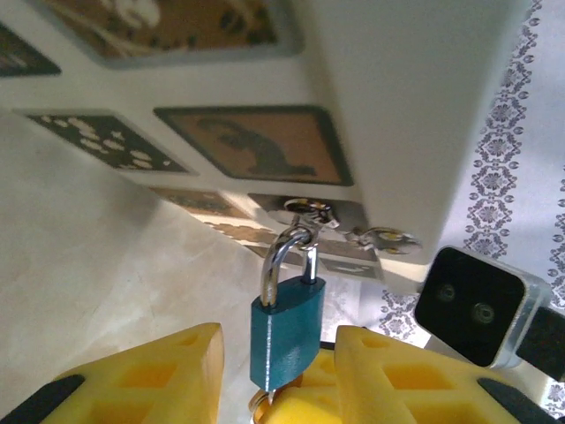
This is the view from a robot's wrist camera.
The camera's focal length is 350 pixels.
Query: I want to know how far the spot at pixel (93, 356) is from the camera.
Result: 3.7 inches
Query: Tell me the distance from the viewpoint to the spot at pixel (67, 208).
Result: 3.3 inches
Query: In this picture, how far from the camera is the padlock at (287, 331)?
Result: 3.5 inches
